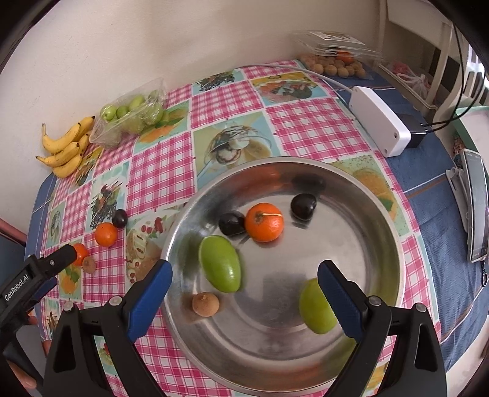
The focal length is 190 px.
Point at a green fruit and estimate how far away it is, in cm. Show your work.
Location: (218, 256)
Opposite edges: (209, 236), (232, 292)
Size in the image = sqrt((232 - 209)^2 + (292 - 236)^2) = 61 px
Real size ≈ 5.5 cm
Distance = focal length * real size / size in the image = 190 * 5.5 / 61 = 17.1 cm
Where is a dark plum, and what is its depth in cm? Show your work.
Location: (303, 204)
Opposite edges: (298, 218), (307, 193)
Size in the image = sqrt((307 - 298)^2 + (218 - 193)^2) = 27 px
Real size ≈ 2.6 cm
Distance = focal length * real size / size in the image = 190 * 2.6 / 27 = 18.3 cm
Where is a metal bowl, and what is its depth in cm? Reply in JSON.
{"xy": [257, 347], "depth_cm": 14.4}
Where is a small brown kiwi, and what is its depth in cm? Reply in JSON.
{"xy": [204, 302], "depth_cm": 15.5}
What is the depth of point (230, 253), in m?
0.162
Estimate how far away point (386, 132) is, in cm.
17.5
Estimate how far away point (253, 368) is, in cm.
12.8
